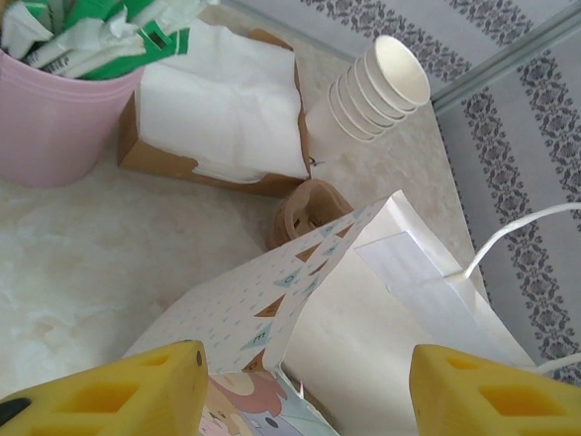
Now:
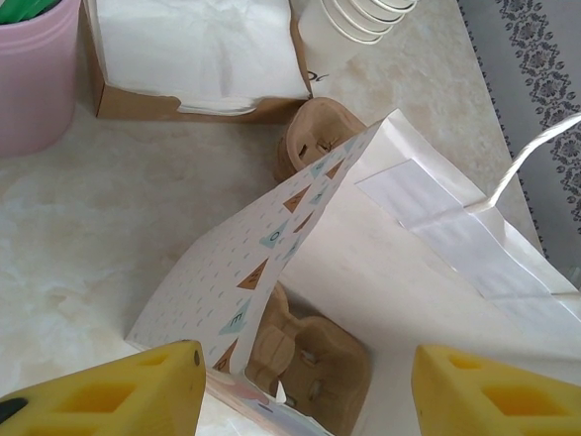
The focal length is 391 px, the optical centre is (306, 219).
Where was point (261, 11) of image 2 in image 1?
[276, 101]
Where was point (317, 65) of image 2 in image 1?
[317, 153]
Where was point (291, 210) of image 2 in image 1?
[303, 260]
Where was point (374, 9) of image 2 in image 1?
[373, 115]
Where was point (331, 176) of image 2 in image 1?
[341, 236]
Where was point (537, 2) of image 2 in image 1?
[502, 131]
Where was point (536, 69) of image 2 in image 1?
[500, 185]
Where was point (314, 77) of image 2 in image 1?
[312, 162]
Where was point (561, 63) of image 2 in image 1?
[521, 183]
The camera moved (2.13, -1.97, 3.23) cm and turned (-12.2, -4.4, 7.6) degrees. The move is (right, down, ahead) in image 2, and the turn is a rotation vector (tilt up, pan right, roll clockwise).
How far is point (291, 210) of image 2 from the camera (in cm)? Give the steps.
Match in image 1: (303, 260)
Lens distortion: small
With the camera's turn undone = (303, 260) rotated by (12.2, 4.4, -7.6) degrees = (333, 175)
Disparity in x = 333 - 291 = 42 px
Pixels from centre = 333 - 306 = 27 px
Depth = (focal length * move right - pixels from centre * move ahead) / disparity = (391 * 2.13 - 27 * 3.23) / 42 = (832.83 - 87.21) / 42 = 745.62 / 42 = 17.8 cm
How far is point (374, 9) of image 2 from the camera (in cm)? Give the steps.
Match in image 1: (373, 115)
Lens distortion: small
With the camera's turn undone = (373, 115) rotated by (12.2, 4.4, -7.6) degrees = (390, 5)
Disparity in x = 390 - 374 = 16 px
Pixels from centre = 390 - 306 = 84 px
Depth = (focal length * move right - pixels from centre * move ahead) / disparity = (391 * 2.13 - 84 * 3.23) / 16 = (832.83 - 271.32) / 16 = 561.51 / 16 = 35.1 cm
